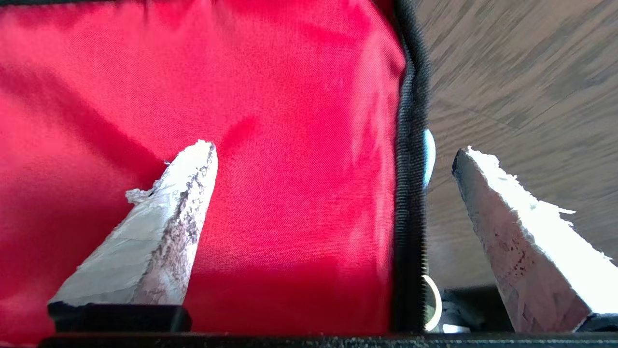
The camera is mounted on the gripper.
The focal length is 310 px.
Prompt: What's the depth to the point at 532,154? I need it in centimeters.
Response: about 22.4 centimeters

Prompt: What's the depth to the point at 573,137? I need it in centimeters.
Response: about 20.8 centimeters

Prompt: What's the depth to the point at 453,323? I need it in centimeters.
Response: about 48.4 centimeters

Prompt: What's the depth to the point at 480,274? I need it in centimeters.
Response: about 40.0 centimeters

